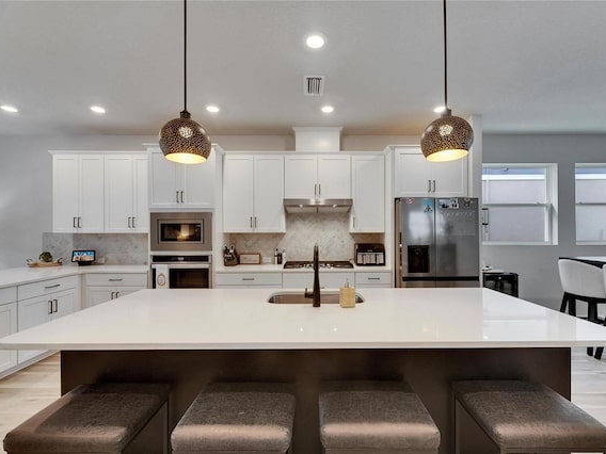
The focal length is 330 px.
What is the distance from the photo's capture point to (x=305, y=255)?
452cm

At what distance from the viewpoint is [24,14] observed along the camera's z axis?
2.14 metres

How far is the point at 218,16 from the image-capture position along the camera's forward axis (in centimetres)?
211

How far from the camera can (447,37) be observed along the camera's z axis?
2297 millimetres

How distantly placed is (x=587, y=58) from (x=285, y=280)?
3.41 m

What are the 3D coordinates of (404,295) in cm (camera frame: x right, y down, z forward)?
(67, 45, 217)

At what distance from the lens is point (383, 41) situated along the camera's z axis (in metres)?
2.35

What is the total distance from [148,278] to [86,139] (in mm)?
2300

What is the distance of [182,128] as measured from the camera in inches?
68.9

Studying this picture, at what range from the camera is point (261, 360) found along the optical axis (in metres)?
1.67

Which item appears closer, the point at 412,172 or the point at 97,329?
the point at 97,329

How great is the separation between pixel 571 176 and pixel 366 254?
3307 millimetres

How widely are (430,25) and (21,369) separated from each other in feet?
15.2

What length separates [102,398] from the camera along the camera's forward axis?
141cm

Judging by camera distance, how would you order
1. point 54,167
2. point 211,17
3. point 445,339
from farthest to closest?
point 54,167, point 211,17, point 445,339

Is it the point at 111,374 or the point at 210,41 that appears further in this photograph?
the point at 210,41

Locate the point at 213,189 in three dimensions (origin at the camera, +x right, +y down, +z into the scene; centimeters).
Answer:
(-104, -44, 392)

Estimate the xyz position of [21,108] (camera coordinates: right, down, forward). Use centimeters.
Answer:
(-303, -128, 368)

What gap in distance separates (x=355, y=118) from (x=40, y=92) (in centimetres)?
322

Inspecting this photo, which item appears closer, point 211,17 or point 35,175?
point 211,17

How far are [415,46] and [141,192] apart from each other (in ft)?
11.4

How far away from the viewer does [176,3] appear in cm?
201

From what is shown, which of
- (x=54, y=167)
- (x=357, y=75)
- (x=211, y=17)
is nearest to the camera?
(x=211, y=17)
